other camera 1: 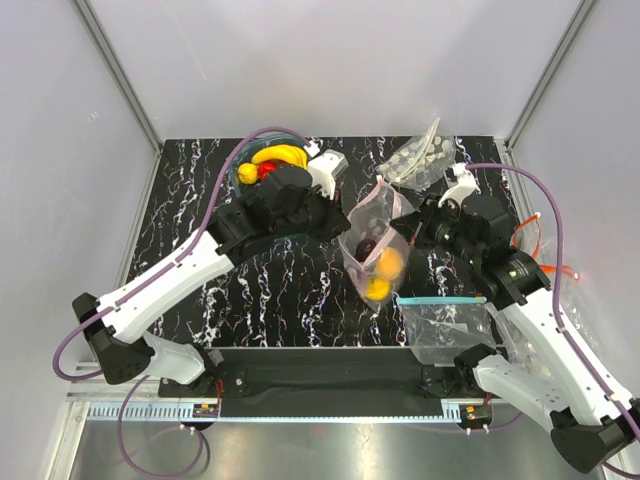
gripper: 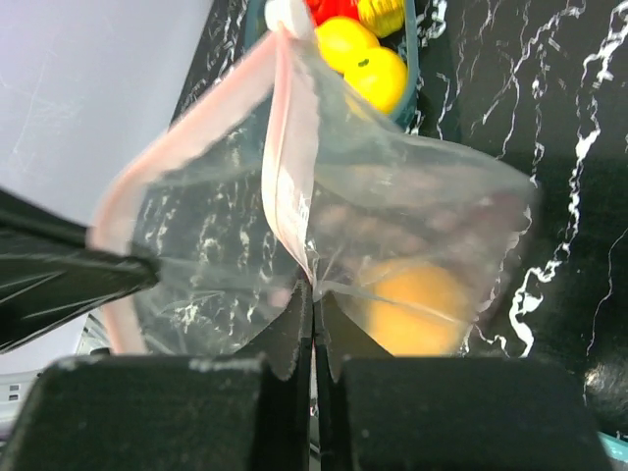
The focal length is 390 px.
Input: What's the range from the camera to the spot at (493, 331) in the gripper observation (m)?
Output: The spot at (493, 331) in the gripper observation appears at a camera distance of 0.365 m.
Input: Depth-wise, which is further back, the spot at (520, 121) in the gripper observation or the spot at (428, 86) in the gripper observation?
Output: Of the spot at (520, 121) in the gripper observation and the spot at (428, 86) in the gripper observation, the more distant from the viewpoint is the spot at (428, 86) in the gripper observation.
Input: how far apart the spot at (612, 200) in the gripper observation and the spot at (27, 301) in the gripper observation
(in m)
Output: Straight-line distance, the spot at (612, 200) in the gripper observation to the spot at (27, 301) in the gripper observation: 0.424 m.
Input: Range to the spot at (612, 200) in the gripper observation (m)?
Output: The camera's distance to the spot at (612, 200) in the gripper observation comes out to 0.334 m.
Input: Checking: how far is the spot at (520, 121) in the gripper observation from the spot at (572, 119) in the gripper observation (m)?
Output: The straight-line distance between the spot at (520, 121) in the gripper observation and the spot at (572, 119) in the gripper observation is 0.046 m.
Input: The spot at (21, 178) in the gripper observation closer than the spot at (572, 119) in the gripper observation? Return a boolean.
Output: false
